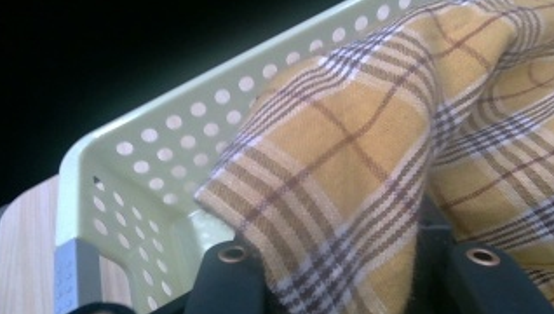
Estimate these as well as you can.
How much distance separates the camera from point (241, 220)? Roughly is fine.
approx. 3 in
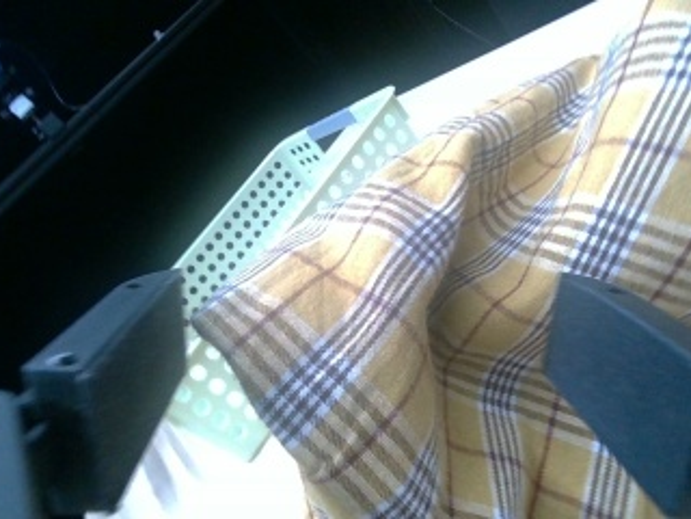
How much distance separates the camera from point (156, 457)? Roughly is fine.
approx. 16 in
